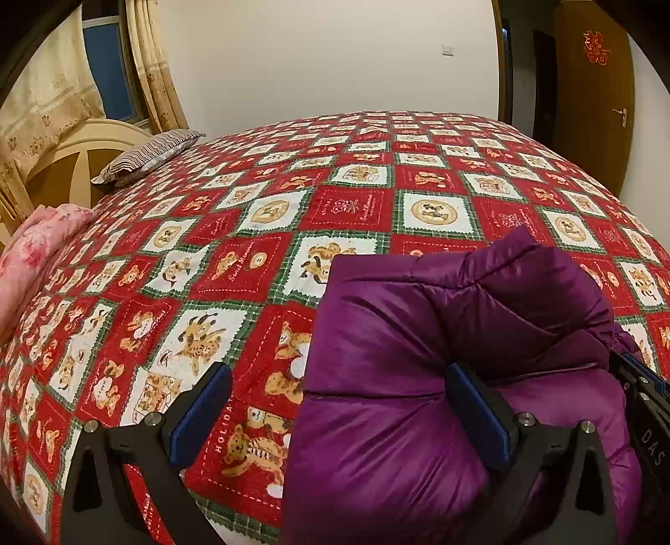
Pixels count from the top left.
What is the true 3D distance from the purple puffer jacket @ (440, 356) to the striped pillow @ (147, 157)?
=> 136.3cm.
Estimate the camera's range to point (284, 318).
=> 18.7cm.
Guess how far the purple puffer jacket @ (440, 356) is from the lens.
=> 10.3cm.
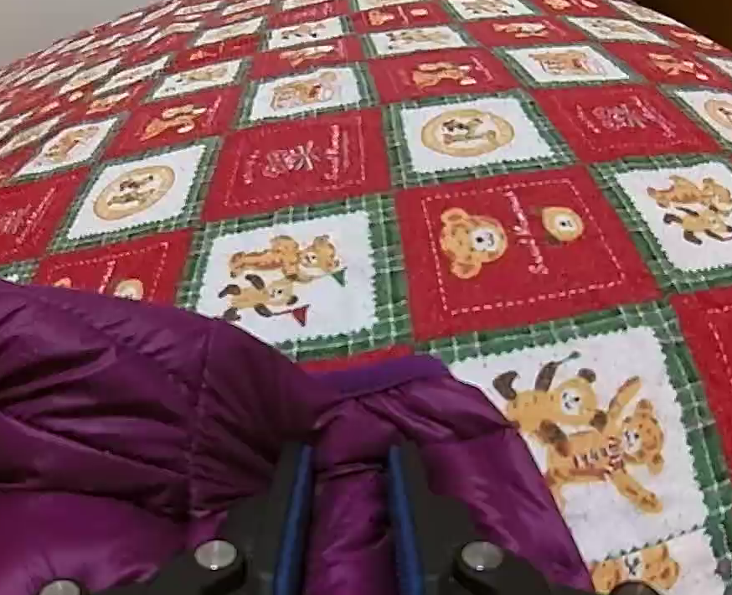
What is the true 3D distance from point (179, 263) to point (513, 573)?
=> 19.8cm.
Estimate the camera's range to point (510, 126).
=> 26.9cm.
Guess how far point (268, 93) is from the lens.
=> 35.2cm.
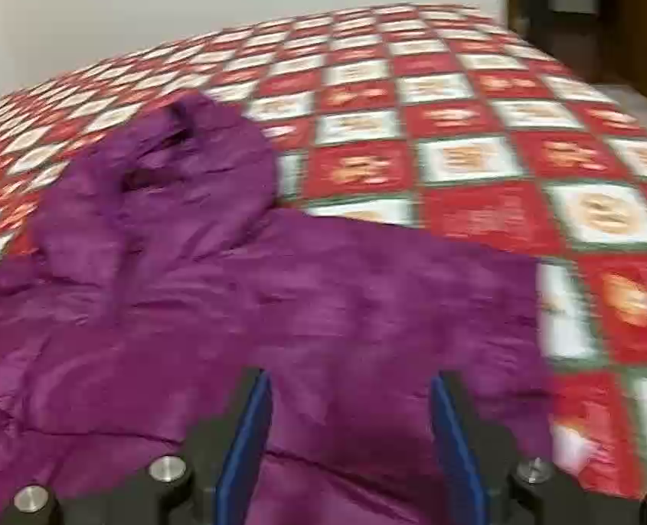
What is the true 3D distance from the purple puffer jacket @ (220, 322) to point (406, 234)?
=> 12.2cm.
Estimate the camera's range to point (521, 196).
=> 32.6cm.
Guess how far the purple puffer jacket @ (220, 322) is from the lens.
=> 24.7cm.
